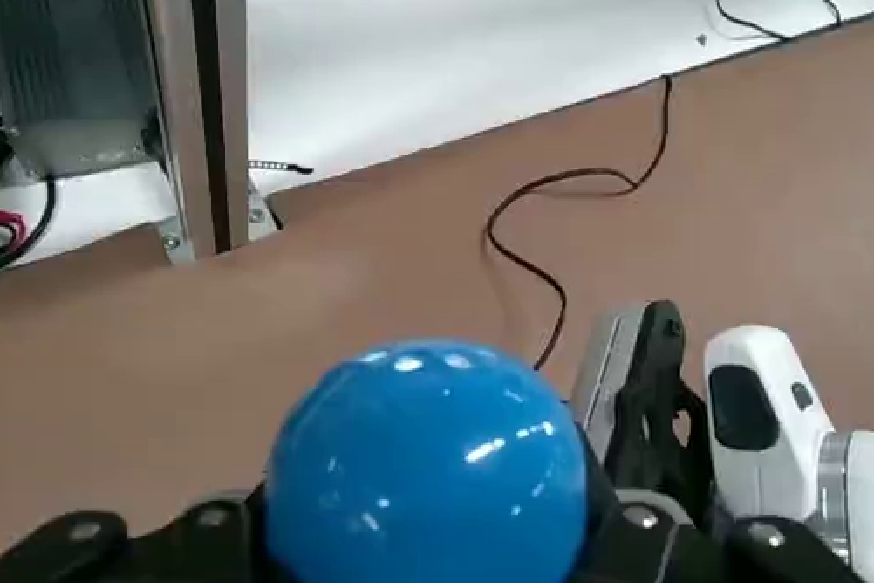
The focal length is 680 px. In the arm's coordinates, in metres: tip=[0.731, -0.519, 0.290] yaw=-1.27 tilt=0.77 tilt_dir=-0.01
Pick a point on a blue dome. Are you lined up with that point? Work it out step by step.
Blue dome: at (426, 510)
Spot straight below the gripper: (450, 450)
Offset right in the picture ≈ -0.015 m
Offset up in the picture ≈ -0.025 m
Picture right, in the arm's axes = (cos(yaw), sin(yaw)) = (cos(-1.27), sin(-1.27)) = (0.296, -0.955)
Picture up, in the arm's axes = (-sin(yaw), cos(yaw)) = (0.955, 0.296)
Move = offset right × picture right + offset up × picture up = -0.015 × (0.296, -0.955) + (-0.025) × (0.955, 0.296) = (-0.028, 0.007) m
Goal = tip + move = (0.731, -0.519) + (-0.028, 0.007) = (0.703, -0.512) m
Distance to move = √((-0.028)² + 0.007²) = 0.029 m
Lined up (within 0.02 m)? 0.029 ≥ 0.02, so no
